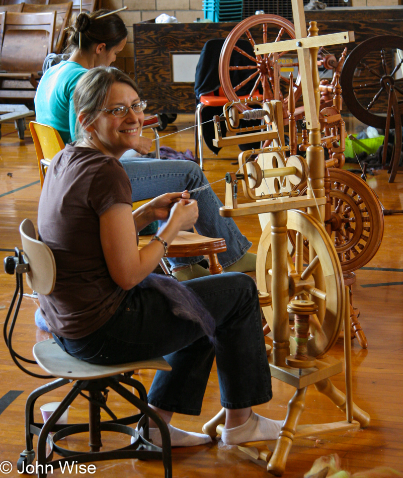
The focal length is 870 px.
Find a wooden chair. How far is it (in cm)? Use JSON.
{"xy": [81, 380], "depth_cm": 250.2}
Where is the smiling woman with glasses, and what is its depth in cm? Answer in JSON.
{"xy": [128, 287], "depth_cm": 249.3}
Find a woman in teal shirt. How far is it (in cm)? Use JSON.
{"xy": [137, 169], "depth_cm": 363.9}
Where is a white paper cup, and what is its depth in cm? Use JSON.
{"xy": [50, 410], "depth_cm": 292.2}
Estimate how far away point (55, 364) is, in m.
2.527
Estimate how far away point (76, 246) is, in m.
2.460
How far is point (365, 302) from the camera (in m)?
3.960
